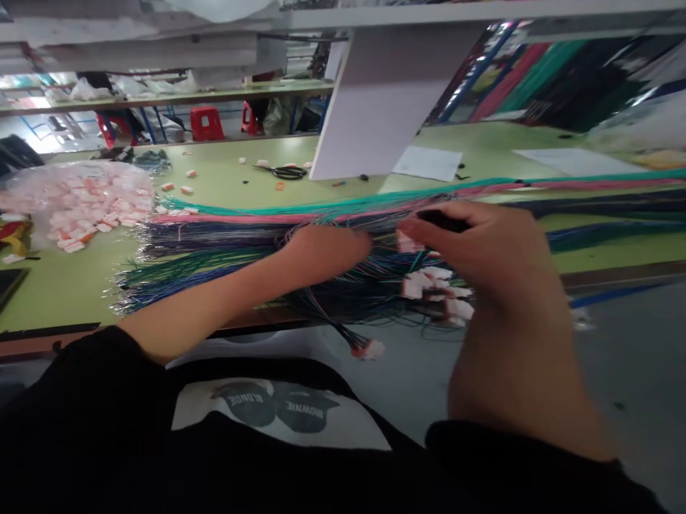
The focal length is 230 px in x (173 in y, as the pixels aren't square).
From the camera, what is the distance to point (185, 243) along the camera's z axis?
35.1 cm

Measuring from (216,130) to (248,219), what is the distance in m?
2.762

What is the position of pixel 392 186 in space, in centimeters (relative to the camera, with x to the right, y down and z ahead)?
(11.2, -24.0, 69.5)

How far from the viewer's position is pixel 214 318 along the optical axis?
0.601 feet

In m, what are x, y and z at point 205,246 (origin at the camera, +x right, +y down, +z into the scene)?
(-0.239, -0.027, 0.364)

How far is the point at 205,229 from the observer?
1.269 feet

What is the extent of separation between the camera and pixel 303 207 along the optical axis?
520mm

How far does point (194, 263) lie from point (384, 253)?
328 millimetres

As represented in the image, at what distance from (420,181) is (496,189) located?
15.8 centimetres

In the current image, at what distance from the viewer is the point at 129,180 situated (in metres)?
0.391

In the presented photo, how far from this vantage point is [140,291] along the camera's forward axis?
254 mm

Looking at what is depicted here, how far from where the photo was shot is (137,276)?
27.2 centimetres

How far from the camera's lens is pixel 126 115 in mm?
1524

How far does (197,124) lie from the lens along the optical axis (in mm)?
2091

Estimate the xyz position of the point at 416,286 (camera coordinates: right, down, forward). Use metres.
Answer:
(0.083, 0.050, 0.362)

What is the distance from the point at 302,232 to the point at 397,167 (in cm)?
66.4
